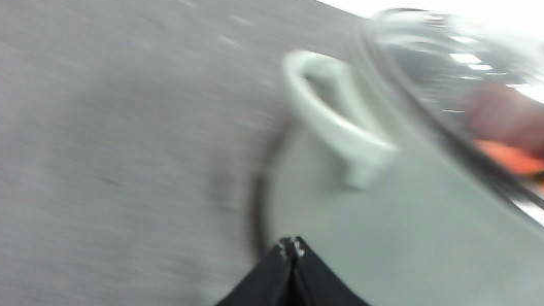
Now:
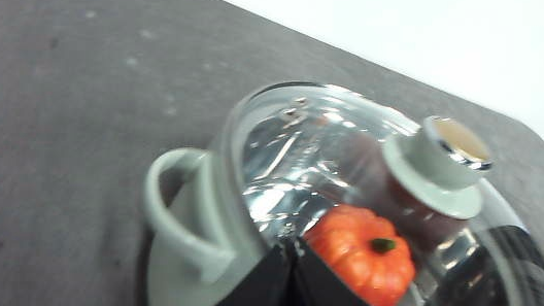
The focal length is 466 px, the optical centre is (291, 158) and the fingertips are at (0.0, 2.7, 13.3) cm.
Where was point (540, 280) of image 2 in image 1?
out of view
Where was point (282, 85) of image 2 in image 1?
[410, 11]
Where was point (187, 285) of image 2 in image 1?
[327, 194]
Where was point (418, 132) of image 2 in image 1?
out of view
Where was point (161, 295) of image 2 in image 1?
[289, 211]
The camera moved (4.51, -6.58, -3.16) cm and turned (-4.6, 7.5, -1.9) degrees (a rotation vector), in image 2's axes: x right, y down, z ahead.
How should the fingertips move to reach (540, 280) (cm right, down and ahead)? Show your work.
In image 1: out of view, so can't triangulate
Estimated depth ≈ 31.3 cm
Right of the camera ≈ 16.6 cm
Down from the camera ≈ 8.1 cm
Offset = (right, down, depth) − fingertips = (16.6, 8.1, 31.3) − (0.0, 2.7, 13.3) = (16.6, 5.4, 18.0) cm
Would closing now pinch that exact spot? no
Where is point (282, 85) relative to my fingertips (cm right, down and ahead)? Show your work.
In image 1: (410, 11)
Lens distortion: small
Corrected for the turn = (410, 11) rotated by (4.6, -7.5, 1.9) degrees = (355, -24)
Parallax in y = -24 − 85 = -109 px
Pixels from centre = -24 − 158 = -182 px
Depth = (focal length × move down − pixels from centre × move ahead) / parallax = (466 × (-6.58) − (-182) × (-3.16)) / (-109) = (-3066.28 − 575.12) / (-109) = -3641.4 / (-109) = 33.4 cm
Right of the camera = (x − centre x) × depth / focal length = (282 − 291) × 33.4 / 466 = -0.6 cm
Down from the camera = (y − centre y) × depth / focal length = (85 − 158) × 33.4 / 466 = -5.2 cm
Offset = (right, down, depth) − fingertips = (-0.6, -5.2, 33.4) − (0.0, 2.7, 13.3) = (-0.6, -7.9, 20.1) cm
Would closing now pinch that exact spot? no
